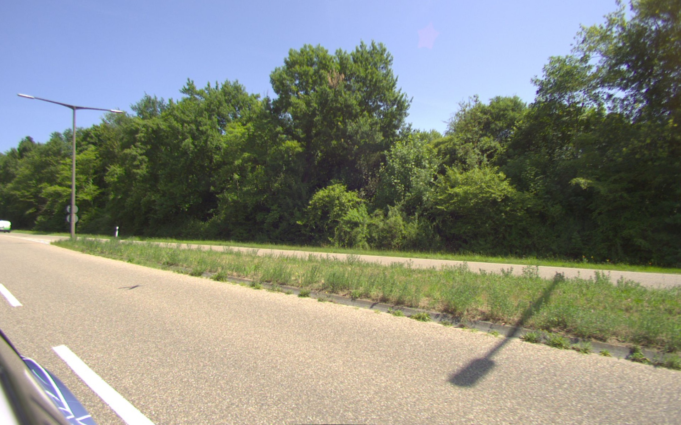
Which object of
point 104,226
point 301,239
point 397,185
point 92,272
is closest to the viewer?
point 92,272

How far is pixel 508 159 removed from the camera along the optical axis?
2196 cm

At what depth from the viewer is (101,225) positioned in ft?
151

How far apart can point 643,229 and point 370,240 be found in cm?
1305

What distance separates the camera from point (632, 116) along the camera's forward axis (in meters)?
15.0

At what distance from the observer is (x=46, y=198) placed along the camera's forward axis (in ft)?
178

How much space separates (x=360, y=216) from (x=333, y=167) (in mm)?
10075

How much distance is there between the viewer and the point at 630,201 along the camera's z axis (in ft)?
50.3

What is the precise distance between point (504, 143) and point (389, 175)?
7492 millimetres

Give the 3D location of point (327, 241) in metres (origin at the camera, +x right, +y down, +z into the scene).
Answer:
(-0.50, 1.96, 24.08)

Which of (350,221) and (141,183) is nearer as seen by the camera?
(350,221)

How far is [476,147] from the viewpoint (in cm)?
2416

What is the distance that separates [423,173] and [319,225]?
762 centimetres

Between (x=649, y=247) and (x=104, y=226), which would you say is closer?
(x=649, y=247)

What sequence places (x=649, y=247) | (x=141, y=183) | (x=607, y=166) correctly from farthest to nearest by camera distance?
(x=141, y=183), (x=607, y=166), (x=649, y=247)

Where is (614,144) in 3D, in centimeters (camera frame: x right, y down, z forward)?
(1419, -331, 1801)

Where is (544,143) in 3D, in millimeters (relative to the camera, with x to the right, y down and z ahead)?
(13202, -4132, 22316)

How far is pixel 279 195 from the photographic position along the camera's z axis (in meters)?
33.3

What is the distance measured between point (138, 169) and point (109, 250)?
26.7 metres

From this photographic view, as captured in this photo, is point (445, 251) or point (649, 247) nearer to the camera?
point (649, 247)

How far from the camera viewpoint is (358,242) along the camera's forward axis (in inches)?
855

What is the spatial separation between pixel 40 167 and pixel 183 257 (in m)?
62.6

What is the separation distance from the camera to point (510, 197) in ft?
60.9
